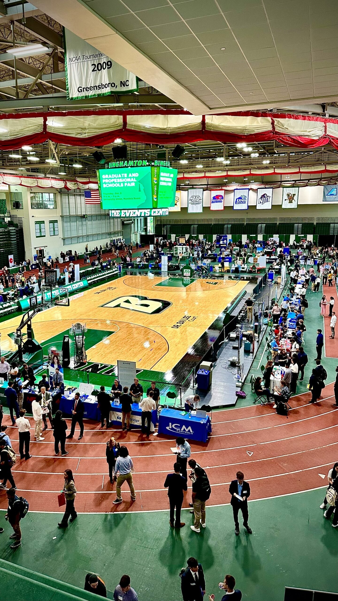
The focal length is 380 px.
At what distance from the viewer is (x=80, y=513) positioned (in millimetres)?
7387

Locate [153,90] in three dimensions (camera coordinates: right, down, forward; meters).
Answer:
(-0.51, -7.10, 12.88)

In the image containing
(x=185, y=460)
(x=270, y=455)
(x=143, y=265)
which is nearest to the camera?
(x=185, y=460)

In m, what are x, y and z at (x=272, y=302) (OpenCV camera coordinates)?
(6.21, 0.11, 22.95)

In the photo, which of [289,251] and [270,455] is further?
[289,251]

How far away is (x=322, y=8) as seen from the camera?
144 inches

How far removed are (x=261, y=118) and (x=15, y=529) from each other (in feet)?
34.8

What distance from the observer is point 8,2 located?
7711mm

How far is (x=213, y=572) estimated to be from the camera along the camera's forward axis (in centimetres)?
595

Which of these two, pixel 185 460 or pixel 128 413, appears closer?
pixel 185 460

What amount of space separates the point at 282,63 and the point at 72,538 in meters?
8.17

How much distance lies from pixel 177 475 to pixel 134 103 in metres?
7.89

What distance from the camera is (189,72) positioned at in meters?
5.50

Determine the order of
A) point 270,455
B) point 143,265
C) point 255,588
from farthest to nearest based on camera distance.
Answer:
point 143,265, point 270,455, point 255,588

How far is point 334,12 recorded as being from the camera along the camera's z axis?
374 cm

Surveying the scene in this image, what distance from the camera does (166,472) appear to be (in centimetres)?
866

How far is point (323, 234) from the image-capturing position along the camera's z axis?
47.7 metres

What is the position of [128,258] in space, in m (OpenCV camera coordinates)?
(-4.22, -4.39, 40.22)

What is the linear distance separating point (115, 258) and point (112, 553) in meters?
40.1

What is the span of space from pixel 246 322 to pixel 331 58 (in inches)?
586

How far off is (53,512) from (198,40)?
26.9 ft

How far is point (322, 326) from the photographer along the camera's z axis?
65.3 ft
